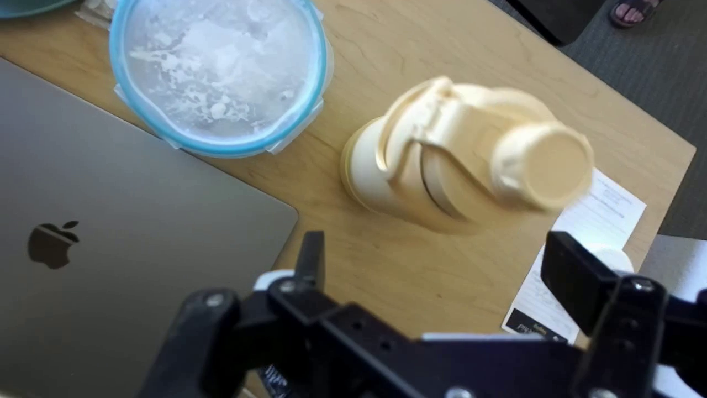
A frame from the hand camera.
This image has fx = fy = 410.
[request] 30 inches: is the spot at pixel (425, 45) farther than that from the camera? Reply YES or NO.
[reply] NO
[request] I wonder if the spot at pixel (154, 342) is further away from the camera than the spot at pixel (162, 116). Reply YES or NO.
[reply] YES
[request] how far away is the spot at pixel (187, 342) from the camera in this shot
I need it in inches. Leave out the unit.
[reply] 3.6
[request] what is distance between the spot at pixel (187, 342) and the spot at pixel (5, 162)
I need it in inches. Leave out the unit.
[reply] 14.6
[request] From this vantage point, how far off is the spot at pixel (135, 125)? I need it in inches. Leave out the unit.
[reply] 14.9
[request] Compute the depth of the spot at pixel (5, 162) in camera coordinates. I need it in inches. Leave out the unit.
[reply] 13.6
